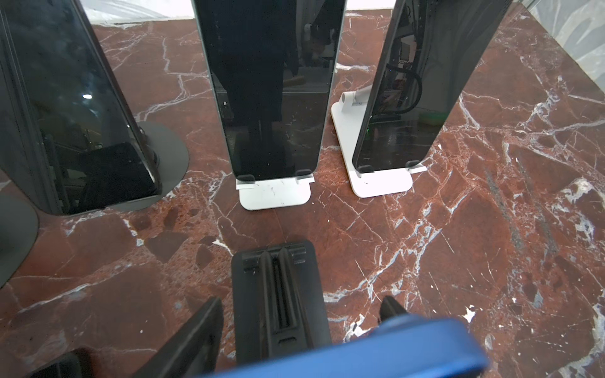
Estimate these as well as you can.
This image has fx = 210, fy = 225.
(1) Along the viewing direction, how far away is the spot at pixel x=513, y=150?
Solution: Estimated at 26.9 centimeters.
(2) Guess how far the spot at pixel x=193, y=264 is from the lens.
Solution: 17.5 centimeters from the camera.
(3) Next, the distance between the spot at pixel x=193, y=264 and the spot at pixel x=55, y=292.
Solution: The distance is about 9.6 centimeters.
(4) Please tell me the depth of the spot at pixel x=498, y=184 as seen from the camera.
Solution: 24.6 centimeters from the camera.
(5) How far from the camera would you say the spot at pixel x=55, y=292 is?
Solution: It's 15.6 centimeters away.
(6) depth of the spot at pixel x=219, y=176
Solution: Depth: 20.5 centimeters.
